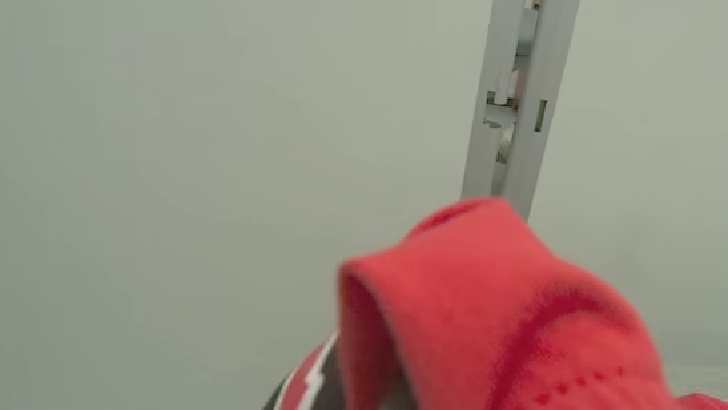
Quick one: depth of the surface at (473,101)?
1. 37.4 in 2. 18.2 in 3. 26.1 in 4. 53.6 in
3
checking depth order, the surface at (722,11) or the surface at (163,290) nearer the camera?
1. the surface at (163,290) 2. the surface at (722,11)
2
Tell me how far into the scene the surface at (80,121) sits, measured from the camera.
1. 100.8 in 2. 26.0 in 3. 64.2 in 4. 40.8 in
2
What's the depth to the surface at (495,23)?
1. 16.5 in 2. 25.0 in 3. 37.7 in 4. 57.1 in
2
what depth is the surface at (44,67) at
1. 48.0 in 2. 174.7 in 3. 91.6 in 4. 25.2 in
4
